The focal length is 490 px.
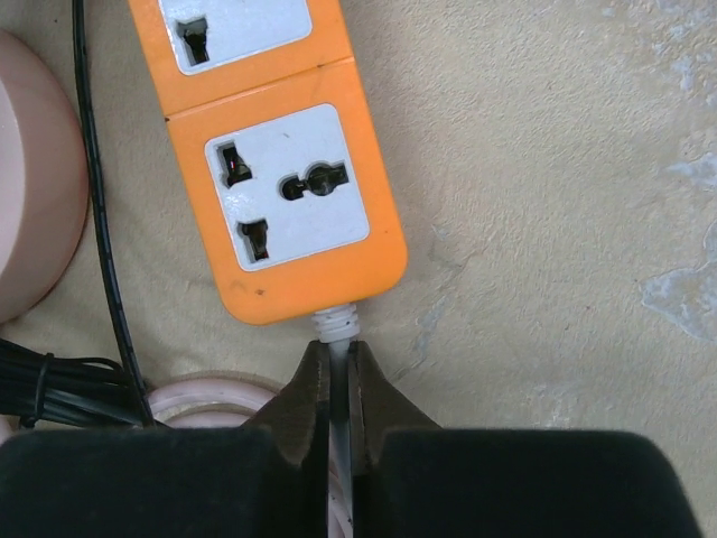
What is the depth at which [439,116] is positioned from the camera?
145 millimetres

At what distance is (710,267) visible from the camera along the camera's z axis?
5.78 inches

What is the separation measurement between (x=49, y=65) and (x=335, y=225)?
4.22 inches

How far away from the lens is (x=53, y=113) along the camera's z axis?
131mm

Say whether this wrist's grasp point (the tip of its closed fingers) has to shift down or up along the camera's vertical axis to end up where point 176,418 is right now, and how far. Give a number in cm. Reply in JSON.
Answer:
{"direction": "down", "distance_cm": 1.9}

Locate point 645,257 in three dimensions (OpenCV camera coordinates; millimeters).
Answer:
(86, -4, 147)

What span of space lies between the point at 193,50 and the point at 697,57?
14.0 cm

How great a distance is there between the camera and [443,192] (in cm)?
14.7

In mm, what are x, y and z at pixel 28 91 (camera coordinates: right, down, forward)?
(-87, -47, 125)

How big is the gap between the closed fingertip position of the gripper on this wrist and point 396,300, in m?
0.025

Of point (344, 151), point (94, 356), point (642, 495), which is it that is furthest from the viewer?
point (94, 356)

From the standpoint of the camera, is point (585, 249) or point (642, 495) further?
point (585, 249)

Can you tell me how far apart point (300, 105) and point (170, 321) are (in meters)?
0.081

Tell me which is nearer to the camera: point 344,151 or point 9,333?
point 344,151

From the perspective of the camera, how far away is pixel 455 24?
0.143 meters

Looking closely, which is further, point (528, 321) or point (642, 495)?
point (528, 321)

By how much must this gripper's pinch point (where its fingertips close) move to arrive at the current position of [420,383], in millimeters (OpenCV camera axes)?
(25, 8, 5)

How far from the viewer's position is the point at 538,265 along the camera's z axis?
148 millimetres

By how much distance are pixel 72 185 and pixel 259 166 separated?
6.2 centimetres

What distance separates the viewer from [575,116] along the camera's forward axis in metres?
0.144

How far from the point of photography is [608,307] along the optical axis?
0.489 ft

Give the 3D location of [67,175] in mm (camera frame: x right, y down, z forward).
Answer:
(-82, -26, 135)

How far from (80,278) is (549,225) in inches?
5.77

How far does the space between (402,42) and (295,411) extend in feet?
0.361

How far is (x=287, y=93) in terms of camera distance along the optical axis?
0.115 meters

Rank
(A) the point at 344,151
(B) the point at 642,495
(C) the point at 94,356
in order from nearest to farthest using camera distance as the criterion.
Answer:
(B) the point at 642,495
(A) the point at 344,151
(C) the point at 94,356

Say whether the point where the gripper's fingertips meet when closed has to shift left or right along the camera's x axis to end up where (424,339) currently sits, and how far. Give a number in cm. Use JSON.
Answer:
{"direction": "right", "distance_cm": 2.6}
